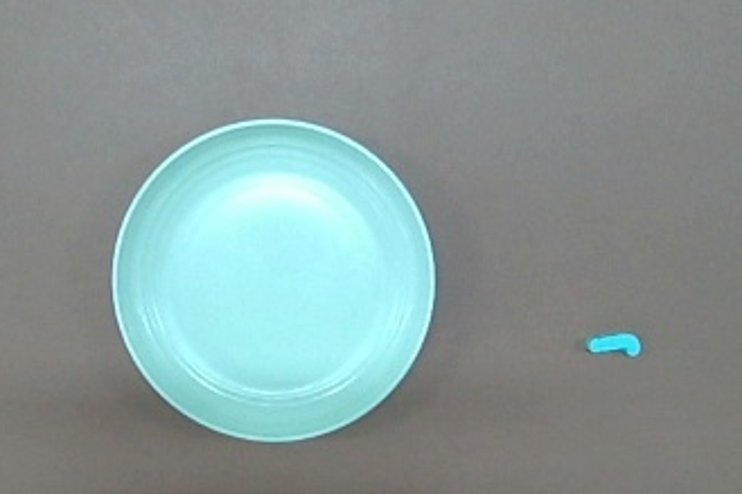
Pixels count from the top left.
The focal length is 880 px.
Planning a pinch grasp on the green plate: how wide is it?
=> About 19.6 cm
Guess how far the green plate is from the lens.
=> About 55.0 cm
